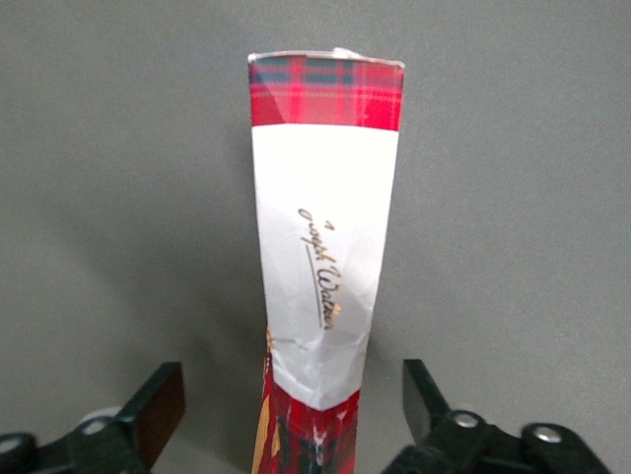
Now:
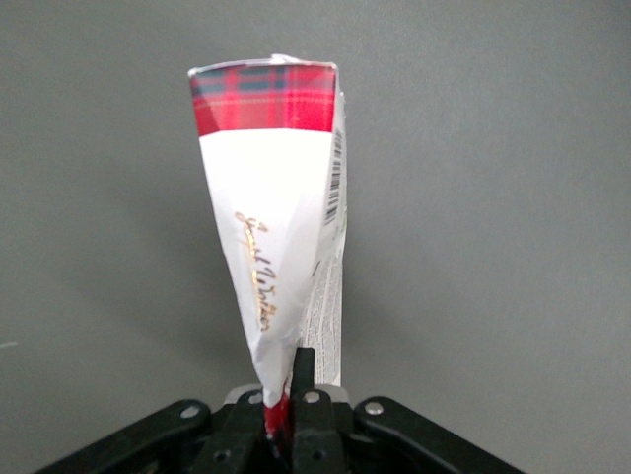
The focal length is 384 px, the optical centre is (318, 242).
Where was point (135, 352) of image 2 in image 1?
[71, 394]
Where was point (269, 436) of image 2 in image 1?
on the gripper
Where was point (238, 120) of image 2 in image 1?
moved
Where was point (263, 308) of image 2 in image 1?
moved
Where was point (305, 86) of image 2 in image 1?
moved
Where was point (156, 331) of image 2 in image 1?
[104, 367]
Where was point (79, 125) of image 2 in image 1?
[23, 72]
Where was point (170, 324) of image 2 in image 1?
[125, 359]
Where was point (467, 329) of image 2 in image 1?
[518, 391]
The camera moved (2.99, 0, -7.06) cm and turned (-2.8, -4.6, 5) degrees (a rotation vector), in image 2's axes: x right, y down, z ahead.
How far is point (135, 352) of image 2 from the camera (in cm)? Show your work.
Same point in image 1: (71, 394)
Lens distortion: small
Without the rotation = (71, 394) rotated by (2.8, 4.6, -5) degrees = (129, 385)
Shift in y = 385 - 352 = 33 px
Pixels from centre = 385 - 242 = 143 px
Depth = (focal length * move down - pixels from centre * move ahead) / shift = (384 * 0 - 143 * (-7.06)) / 33 = (0 - (-1009.58)) / 33 = 1009.58 / 33 = 30.6 cm
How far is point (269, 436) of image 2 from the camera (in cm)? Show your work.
Same point in image 1: it moves with the camera, so can't triangulate
Depth: about 10.7 cm
